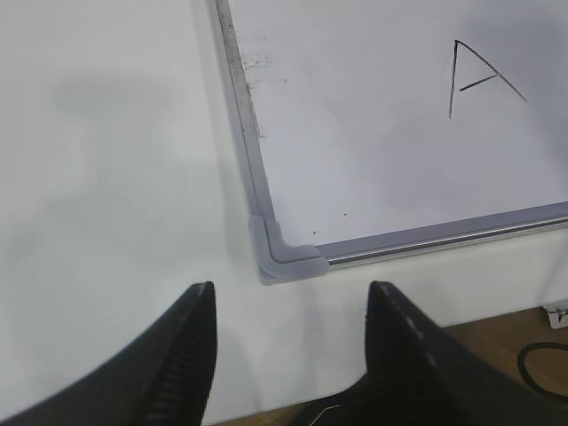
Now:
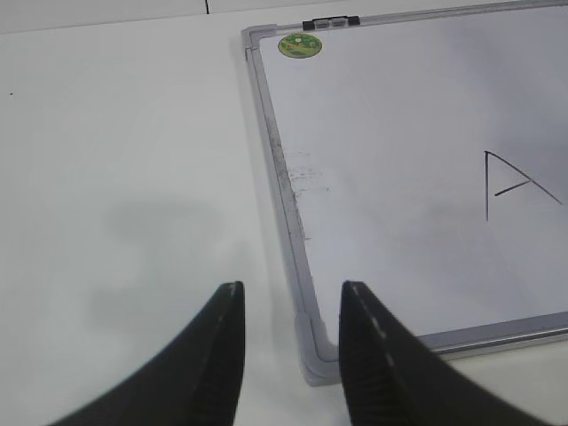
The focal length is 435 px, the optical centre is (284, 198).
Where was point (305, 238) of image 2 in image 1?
[260, 136]
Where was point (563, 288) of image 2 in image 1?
[515, 188]
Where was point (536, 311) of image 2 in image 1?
[487, 210]
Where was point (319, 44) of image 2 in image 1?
out of view
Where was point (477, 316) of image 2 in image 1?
[430, 215]
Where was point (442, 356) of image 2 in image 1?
[393, 254]
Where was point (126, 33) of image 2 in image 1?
out of view
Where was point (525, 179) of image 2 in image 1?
[493, 73]
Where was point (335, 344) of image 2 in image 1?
[290, 246]
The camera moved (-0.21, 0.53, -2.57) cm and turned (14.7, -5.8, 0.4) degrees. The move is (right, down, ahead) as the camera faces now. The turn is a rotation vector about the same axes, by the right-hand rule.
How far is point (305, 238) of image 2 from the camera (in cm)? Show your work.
Same point in image 1: (260, 136)
Lens distortion: small
Corrected for the turn = (260, 136) rotated by (-14.7, 5.8, -0.4) degrees = (304, 248)
Parallax in y = 248 − 238 = 10 px
Pixels from centre = 248 − 198 = 50 px
Depth = (focal length × move down − pixels from centre × move ahead) ÷ parallax = (435 × 0.53 − 50 × (-2.57)) ÷ 10 = (230.55 − (-128.5)) ÷ 10 = 359.05 ÷ 10 = 35.9 cm
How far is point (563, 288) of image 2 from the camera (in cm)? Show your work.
Same point in image 1: (515, 188)
Lens distortion: small
Corrected for the turn = (515, 188) rotated by (-14.7, 5.8, -0.4) degrees = (583, 303)
Parallax in x = 583 − 563 = 20 px
Pixels from centre = 583 − 284 = 299 px
Depth = (focal length × move right − pixels from centre × move ahead) ÷ parallax = (435 × (-0.21) − 299 × (-2.57)) ÷ 20 = (-91.35 − (-768.43)) ÷ 20 = 677.08 ÷ 20 = 33.9 cm
